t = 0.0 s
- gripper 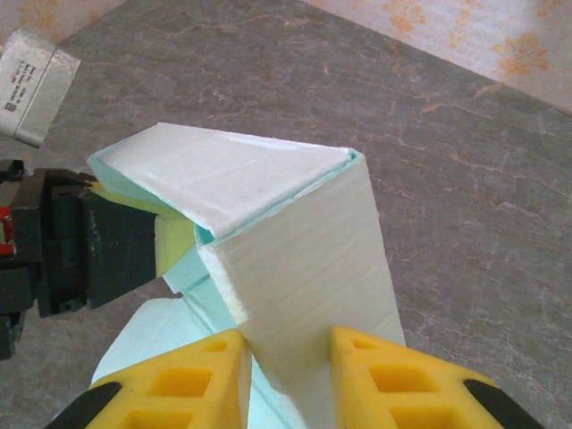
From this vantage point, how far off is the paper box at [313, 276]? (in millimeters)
86 millimetres

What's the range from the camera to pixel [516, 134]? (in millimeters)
372 millimetres

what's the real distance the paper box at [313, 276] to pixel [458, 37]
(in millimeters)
435 millimetres

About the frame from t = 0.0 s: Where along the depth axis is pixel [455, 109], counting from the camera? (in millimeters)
396 millimetres

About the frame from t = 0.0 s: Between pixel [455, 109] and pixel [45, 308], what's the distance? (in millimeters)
416 millimetres

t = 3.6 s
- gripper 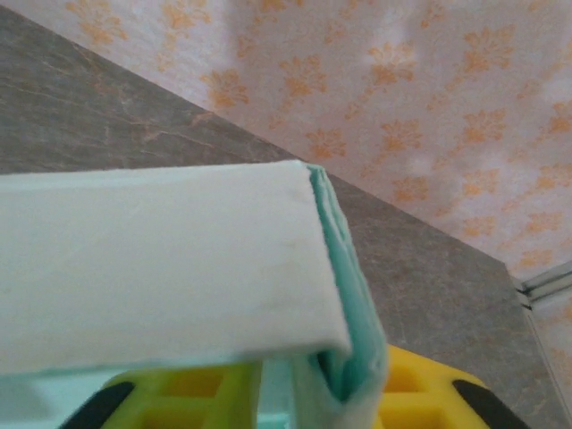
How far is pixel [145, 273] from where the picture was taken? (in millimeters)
62 millimetres

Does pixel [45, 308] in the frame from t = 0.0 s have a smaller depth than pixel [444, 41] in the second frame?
yes

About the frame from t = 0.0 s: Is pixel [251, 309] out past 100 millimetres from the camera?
no

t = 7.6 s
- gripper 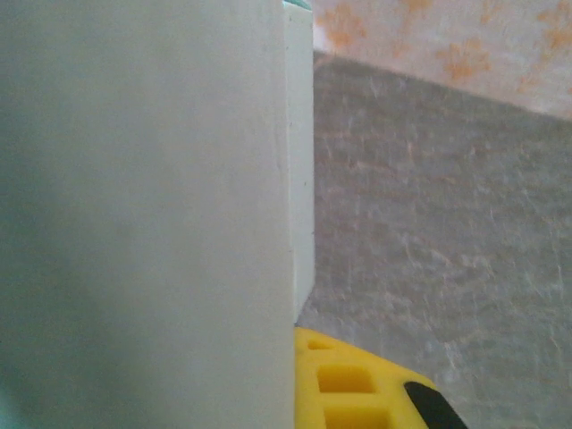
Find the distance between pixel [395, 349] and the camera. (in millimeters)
274 millimetres

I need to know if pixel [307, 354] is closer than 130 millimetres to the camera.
yes

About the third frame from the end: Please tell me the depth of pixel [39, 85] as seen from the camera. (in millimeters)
139 millimetres

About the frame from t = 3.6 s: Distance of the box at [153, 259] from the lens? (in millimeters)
64 millimetres

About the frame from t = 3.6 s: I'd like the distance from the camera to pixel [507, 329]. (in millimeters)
490 millimetres

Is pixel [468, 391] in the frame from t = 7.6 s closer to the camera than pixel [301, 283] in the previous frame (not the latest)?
no

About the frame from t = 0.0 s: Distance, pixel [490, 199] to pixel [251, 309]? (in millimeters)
331 millimetres

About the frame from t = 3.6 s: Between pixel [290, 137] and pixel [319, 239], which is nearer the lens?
pixel [319, 239]

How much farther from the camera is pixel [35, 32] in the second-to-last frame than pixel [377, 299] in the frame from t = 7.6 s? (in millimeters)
64 millimetres

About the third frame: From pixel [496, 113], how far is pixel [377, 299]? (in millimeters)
269 millimetres

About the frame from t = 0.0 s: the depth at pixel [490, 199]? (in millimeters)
337 millimetres

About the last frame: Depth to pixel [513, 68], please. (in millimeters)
372 millimetres

